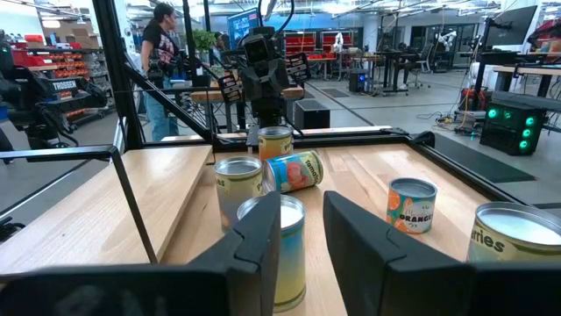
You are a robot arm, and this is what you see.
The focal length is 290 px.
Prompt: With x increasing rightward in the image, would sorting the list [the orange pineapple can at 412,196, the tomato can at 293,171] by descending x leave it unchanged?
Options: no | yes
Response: yes

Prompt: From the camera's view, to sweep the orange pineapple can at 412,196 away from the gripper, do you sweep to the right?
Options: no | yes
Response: yes

